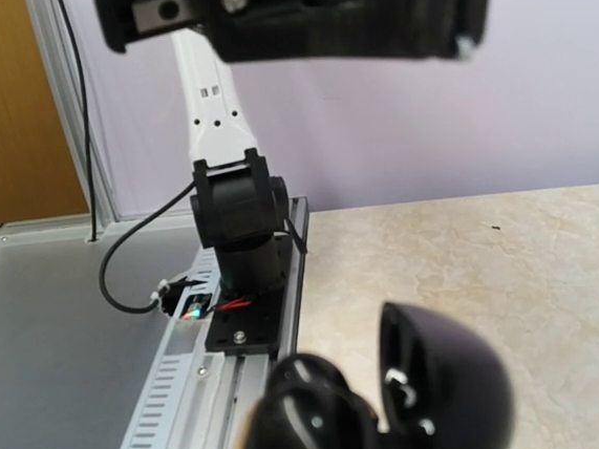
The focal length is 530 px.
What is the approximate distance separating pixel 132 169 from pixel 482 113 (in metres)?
0.49

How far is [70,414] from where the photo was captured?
43.3 cm

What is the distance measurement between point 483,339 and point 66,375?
38.8 centimetres

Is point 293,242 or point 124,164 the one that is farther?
point 124,164

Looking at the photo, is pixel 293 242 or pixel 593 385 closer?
pixel 593 385

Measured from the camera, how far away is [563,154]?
701 mm

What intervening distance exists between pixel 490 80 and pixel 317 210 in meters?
0.29

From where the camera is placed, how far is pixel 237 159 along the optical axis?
0.47 metres

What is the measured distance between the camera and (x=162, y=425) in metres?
0.41

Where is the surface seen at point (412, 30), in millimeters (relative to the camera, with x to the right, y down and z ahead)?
(17, -29, 78)

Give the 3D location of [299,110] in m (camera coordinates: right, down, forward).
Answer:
(0.000, -0.149, 0.691)

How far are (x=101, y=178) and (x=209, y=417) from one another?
44.4 cm

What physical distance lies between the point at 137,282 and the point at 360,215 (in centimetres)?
28.8

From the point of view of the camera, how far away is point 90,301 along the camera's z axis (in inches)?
23.27

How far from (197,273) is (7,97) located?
0.99 meters

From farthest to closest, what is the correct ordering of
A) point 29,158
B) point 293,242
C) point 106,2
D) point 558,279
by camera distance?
point 29,158 > point 293,242 > point 558,279 > point 106,2

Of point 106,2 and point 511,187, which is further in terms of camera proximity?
point 511,187

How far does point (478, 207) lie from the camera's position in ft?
2.15

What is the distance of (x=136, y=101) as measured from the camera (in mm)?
695

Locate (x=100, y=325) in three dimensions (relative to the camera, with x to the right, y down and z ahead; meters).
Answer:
(-0.212, 0.108, 0.546)

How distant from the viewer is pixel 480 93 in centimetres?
66.8

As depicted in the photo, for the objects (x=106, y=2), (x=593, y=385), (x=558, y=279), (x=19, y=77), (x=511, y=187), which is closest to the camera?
(x=106, y=2)

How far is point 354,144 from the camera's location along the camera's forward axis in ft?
2.33
